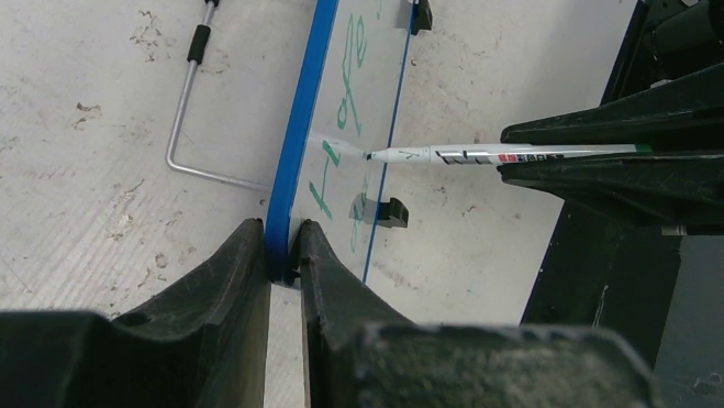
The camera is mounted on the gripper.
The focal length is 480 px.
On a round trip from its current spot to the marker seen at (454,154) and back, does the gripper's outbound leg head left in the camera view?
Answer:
no
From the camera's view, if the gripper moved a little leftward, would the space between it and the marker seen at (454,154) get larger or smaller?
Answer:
larger
